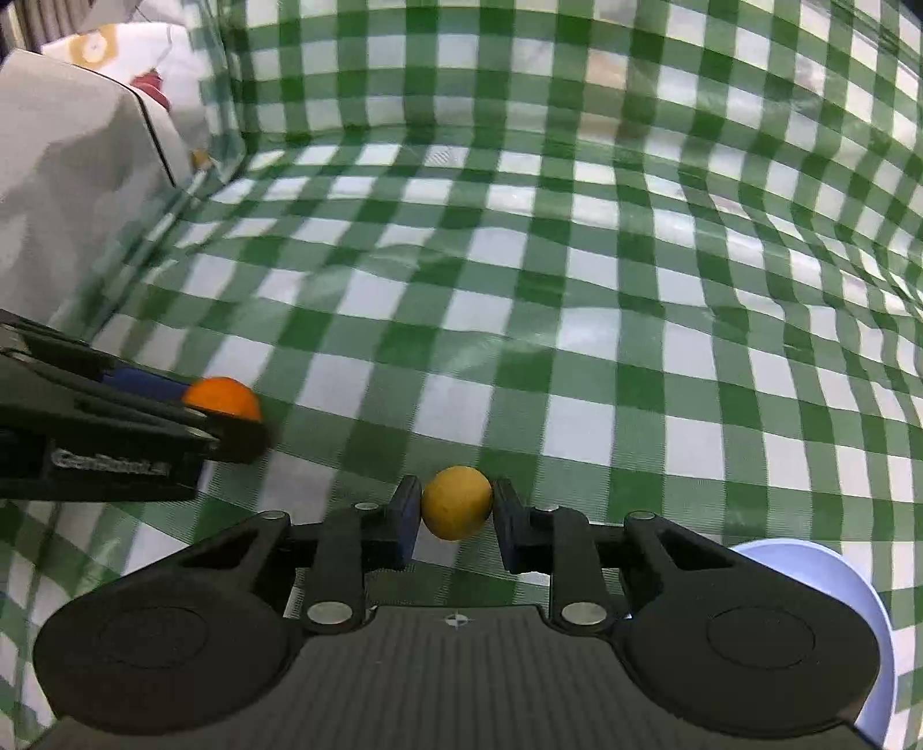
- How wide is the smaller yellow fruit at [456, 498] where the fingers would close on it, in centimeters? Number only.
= 2.2
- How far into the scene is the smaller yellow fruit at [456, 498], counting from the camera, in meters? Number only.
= 0.133
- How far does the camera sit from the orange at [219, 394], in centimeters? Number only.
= 16.0
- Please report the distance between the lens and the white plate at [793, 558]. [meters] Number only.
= 0.135
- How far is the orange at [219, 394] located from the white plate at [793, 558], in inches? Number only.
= 10.2
